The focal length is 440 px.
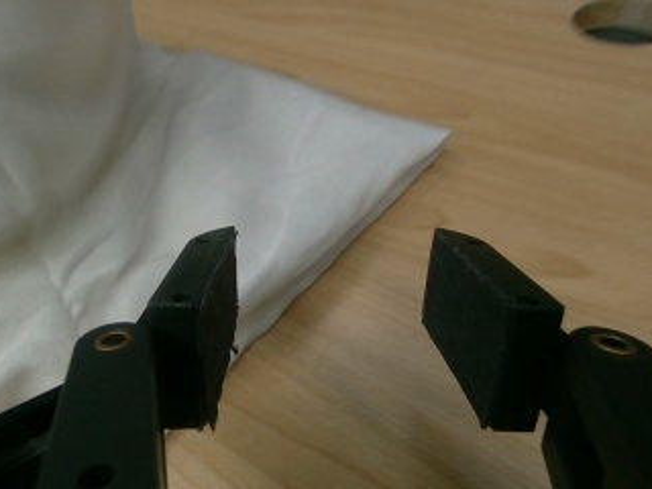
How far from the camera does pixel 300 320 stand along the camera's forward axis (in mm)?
156

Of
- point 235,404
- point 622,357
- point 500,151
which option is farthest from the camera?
point 500,151

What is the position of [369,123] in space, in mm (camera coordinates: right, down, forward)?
(20, -56, 208)

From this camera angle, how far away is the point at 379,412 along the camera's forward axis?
134mm

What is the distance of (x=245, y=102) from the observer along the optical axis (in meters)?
0.232

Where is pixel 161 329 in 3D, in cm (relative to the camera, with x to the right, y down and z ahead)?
(-2.6, 1.4, 6.9)

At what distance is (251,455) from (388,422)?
0.042 m

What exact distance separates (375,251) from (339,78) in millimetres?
121

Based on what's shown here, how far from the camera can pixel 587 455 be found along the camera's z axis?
0.209 ft

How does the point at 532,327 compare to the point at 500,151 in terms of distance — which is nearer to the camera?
the point at 532,327

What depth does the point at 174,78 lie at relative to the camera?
25.9 centimetres

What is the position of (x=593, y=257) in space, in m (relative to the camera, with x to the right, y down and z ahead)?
(0.093, 0.005, 0.162)

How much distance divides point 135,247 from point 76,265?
0.027m

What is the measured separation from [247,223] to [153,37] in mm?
209

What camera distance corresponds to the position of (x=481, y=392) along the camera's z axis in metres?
0.079

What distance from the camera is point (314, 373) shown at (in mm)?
144

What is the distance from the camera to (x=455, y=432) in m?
0.130

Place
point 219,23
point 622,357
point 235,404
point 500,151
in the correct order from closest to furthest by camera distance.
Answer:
1. point 622,357
2. point 235,404
3. point 500,151
4. point 219,23

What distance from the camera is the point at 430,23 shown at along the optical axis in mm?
269

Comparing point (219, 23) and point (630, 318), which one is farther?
point (219, 23)

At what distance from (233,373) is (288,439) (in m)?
0.029

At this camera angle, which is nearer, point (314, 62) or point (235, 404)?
point (235, 404)

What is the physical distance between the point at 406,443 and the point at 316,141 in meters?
0.132
